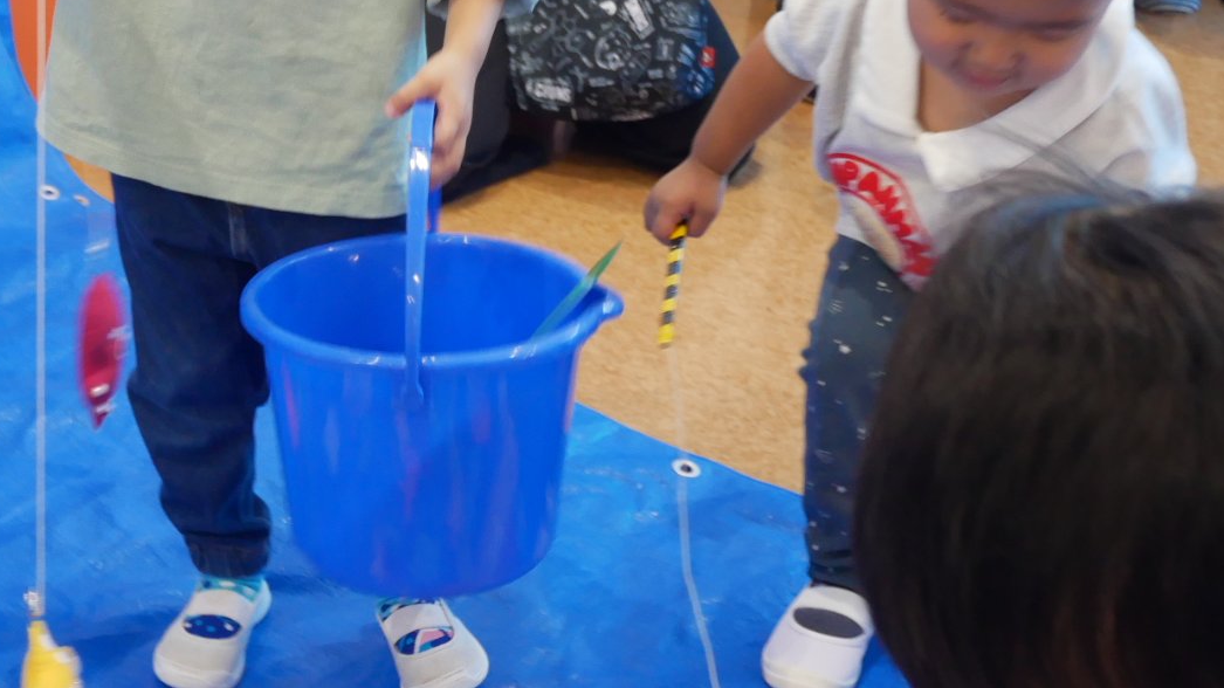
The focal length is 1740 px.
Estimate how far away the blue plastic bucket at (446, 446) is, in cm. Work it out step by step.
Endpoints: (241, 310), (621, 310)
Actual size: about 23.8 cm
Apparent size = 621 - 241 = 380 px
Depth = focal length * actual size / apparent size = 1740 * 23.8 / 380 = 109.0 cm
